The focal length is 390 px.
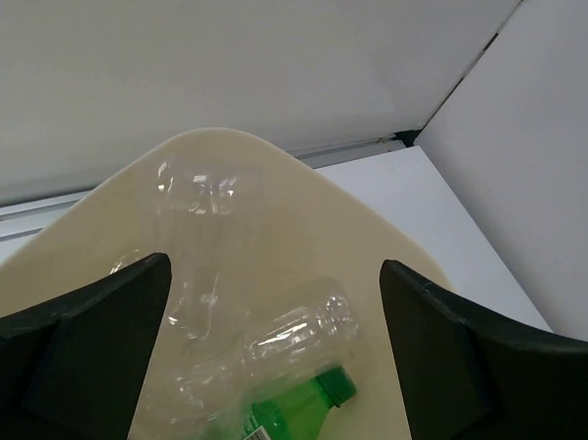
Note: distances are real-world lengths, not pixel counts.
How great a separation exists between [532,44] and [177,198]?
536mm

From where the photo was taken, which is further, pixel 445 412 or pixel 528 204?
pixel 528 204

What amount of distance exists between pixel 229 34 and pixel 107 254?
0.862 ft

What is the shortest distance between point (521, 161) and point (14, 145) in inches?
25.58

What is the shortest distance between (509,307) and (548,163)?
0.705 ft

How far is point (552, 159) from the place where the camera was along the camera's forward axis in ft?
1.753

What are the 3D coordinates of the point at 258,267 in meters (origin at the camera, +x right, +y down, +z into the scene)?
(-0.030, 0.039, 0.319)

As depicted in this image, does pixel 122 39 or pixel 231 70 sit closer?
pixel 122 39

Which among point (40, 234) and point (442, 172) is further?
point (442, 172)

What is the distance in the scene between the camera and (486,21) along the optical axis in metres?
0.533

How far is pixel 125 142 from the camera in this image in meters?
0.447

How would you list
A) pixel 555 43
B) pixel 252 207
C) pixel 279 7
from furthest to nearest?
pixel 555 43
pixel 279 7
pixel 252 207

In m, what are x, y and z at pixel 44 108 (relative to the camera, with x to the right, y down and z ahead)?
(-0.239, -0.107, 0.363)

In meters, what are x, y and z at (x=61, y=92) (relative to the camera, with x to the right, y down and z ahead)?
(-0.218, -0.120, 0.357)

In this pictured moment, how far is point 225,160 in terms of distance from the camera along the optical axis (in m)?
0.247

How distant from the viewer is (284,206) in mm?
266

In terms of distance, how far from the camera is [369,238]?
245 mm

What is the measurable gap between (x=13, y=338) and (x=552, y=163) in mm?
629

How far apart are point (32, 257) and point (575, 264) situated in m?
0.627

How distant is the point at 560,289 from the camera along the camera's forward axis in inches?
22.02

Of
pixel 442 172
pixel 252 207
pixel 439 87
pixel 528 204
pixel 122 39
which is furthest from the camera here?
pixel 442 172

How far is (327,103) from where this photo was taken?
547 millimetres

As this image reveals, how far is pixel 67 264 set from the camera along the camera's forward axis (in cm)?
19.6
